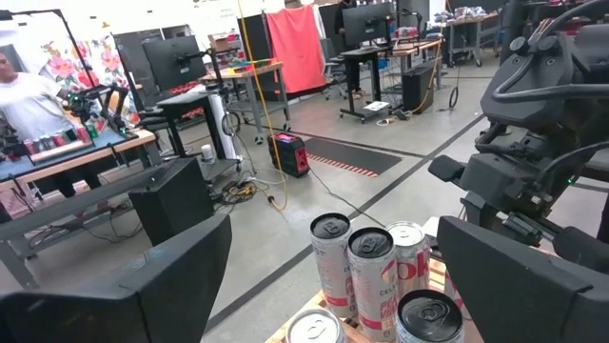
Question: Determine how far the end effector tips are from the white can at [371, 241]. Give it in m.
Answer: 0.28 meters

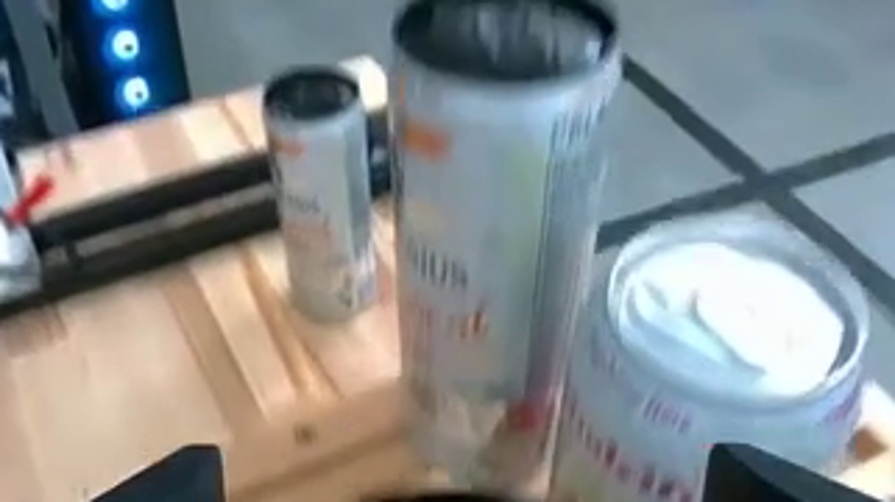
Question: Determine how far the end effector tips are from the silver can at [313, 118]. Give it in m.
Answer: 0.41 meters

